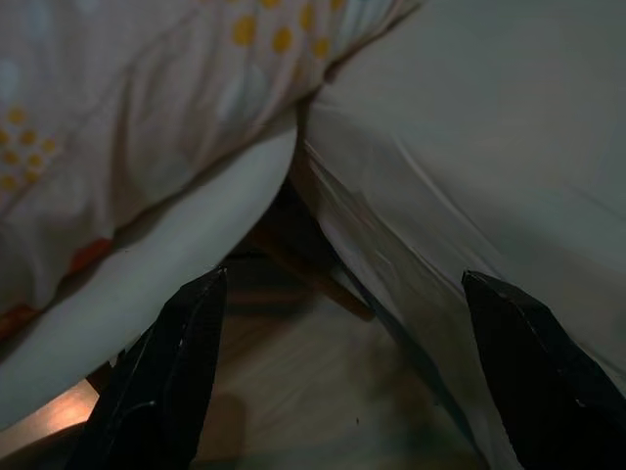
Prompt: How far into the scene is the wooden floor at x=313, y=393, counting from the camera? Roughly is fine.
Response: Approx. 651 mm.

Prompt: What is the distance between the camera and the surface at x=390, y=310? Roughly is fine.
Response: Approx. 366 mm.

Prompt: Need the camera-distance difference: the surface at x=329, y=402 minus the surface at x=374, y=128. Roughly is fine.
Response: Approx. 361 mm.

